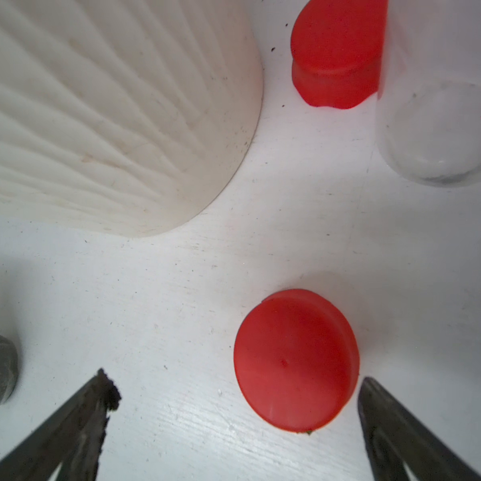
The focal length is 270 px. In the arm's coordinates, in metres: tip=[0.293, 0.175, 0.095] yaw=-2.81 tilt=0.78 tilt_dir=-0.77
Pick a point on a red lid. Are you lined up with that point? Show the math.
Red lid: at (296, 353)
Spot straight below the gripper: (275, 362)
Offset right in the image ≈ 0.011 m
Offset up in the image ≈ 0.005 m
Image right, in the arm's axes = (cos(yaw), sin(yaw)) = (cos(-2.81), sin(-2.81)) = (-0.946, -0.326)
Image up, in the arm's axes = (-sin(yaw), cos(yaw)) = (0.326, -0.946)
Move = offset right × image right + offset up × image up = 0.011 × (-0.946, -0.326) + 0.005 × (0.326, -0.946) = (-0.009, -0.008) m
New position = tip + move = (0.293, 0.175) + (-0.009, -0.008) = (0.284, 0.167) m
Distance to move = √((-0.009)² + (-0.008)²) = 0.012 m
Lined up (within 0.02 m)? 0.012 < 0.02, so yes
